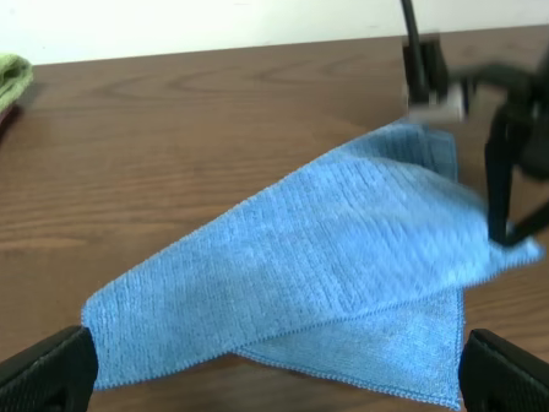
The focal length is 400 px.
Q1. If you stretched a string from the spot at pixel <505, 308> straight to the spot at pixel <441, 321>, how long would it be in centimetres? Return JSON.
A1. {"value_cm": 5.3}

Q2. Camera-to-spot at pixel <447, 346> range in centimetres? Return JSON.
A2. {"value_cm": 24.6}

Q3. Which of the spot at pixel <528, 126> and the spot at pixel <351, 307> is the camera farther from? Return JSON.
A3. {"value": "spot at pixel <351, 307>"}

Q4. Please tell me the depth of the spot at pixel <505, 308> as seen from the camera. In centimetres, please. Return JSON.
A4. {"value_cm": 27.2}

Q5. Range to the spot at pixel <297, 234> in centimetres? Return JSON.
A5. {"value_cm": 29.5}

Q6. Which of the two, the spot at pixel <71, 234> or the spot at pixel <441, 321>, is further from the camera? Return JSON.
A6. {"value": "spot at pixel <71, 234>"}

